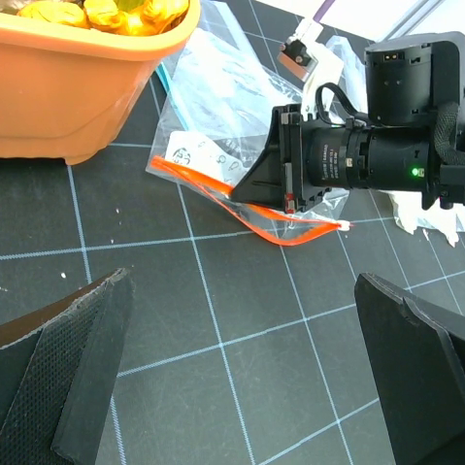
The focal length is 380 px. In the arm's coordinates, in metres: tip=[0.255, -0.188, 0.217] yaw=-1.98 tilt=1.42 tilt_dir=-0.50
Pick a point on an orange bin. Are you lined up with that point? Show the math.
Orange bin: at (33, 87)
Where the gripper would land if it went straight down: (114, 368)
Error right in the picture ≈ -0.102 m
Error up in the picture ≈ 0.131 m
Picture right, in the arm's axes = (cos(yaw), sin(yaw)) = (cos(-1.98), sin(-1.98)) = (-0.398, -0.917)
Picture up, in the arm's axes = (-sin(yaw), cos(yaw)) = (0.917, -0.398)
Move = error right × picture right + error up × picture up = -0.102 × (-0.398, -0.917) + 0.131 × (0.917, -0.398) = (0.161, 0.041) m
New position = tip + move = (0.255, -0.188) + (0.161, 0.041) = (0.416, -0.147) m
Distance to move = √(0.161² + 0.041²) = 0.166 m
Lined up (within 0.02 m)? 0.166 ≥ 0.02, so no
